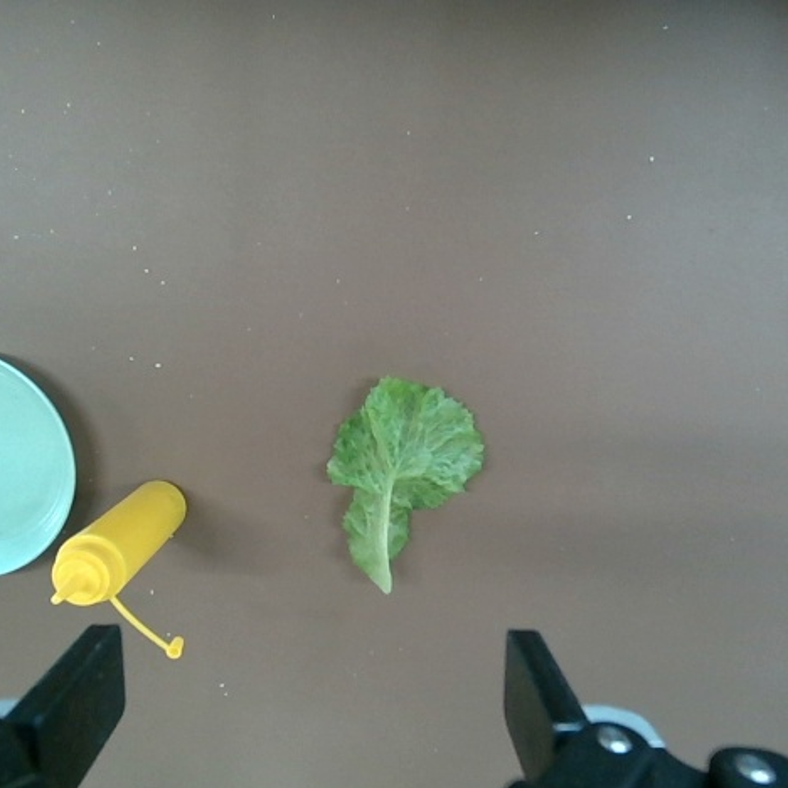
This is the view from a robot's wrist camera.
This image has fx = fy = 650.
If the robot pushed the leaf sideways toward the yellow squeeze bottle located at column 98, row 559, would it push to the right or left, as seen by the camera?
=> left
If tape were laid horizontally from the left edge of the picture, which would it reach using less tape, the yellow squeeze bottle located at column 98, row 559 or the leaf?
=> the yellow squeeze bottle
